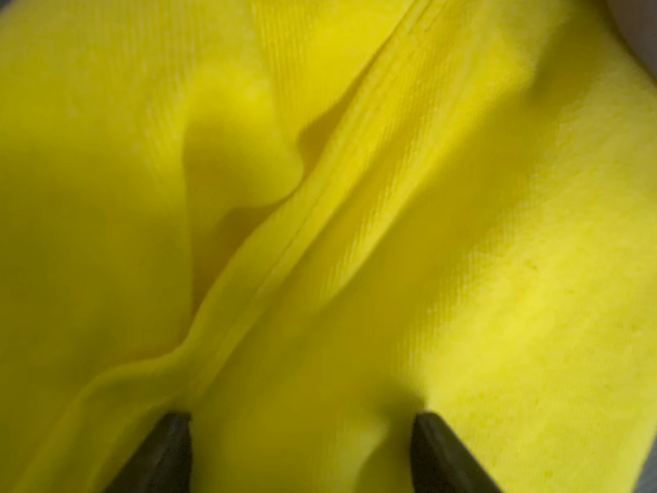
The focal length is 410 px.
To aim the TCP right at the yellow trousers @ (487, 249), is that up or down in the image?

up

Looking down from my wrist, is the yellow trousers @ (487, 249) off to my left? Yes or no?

No

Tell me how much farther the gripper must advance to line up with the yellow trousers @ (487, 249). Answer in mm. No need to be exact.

18

